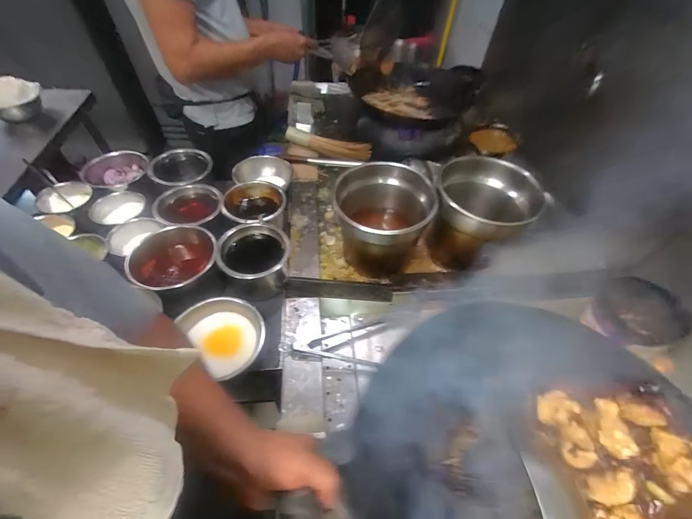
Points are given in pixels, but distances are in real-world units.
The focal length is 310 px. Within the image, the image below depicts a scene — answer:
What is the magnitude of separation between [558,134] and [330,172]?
2.465ft

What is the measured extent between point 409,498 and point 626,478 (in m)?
0.26

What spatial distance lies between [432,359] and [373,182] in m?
0.50

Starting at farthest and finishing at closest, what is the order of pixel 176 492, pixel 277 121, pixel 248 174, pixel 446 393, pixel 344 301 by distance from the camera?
1. pixel 277 121
2. pixel 248 174
3. pixel 344 301
4. pixel 446 393
5. pixel 176 492

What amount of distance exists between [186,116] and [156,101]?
1266mm

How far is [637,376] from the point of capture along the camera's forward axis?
378 mm

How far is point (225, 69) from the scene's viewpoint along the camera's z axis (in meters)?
0.86

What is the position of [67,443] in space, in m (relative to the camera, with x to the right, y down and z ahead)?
(-0.139, 0.092, 0.155)

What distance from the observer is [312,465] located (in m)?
0.33

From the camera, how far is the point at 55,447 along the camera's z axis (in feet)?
0.50

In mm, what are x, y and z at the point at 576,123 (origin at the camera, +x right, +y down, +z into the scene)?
(706, -419, 953)

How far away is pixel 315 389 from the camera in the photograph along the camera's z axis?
1.997 feet

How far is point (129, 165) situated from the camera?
928mm

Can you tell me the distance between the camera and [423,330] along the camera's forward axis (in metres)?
0.44

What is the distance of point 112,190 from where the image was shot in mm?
835

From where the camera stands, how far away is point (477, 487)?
0.44 meters

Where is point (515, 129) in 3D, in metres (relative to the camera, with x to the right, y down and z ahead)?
(0.598, -0.461, 1.098)

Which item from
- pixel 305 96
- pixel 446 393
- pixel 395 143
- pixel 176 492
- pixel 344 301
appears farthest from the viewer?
pixel 305 96

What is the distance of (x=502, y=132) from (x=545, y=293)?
0.59 metres

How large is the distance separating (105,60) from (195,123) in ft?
4.35

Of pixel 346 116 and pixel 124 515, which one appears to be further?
pixel 346 116

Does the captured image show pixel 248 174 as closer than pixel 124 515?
No

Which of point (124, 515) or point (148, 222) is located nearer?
point (124, 515)
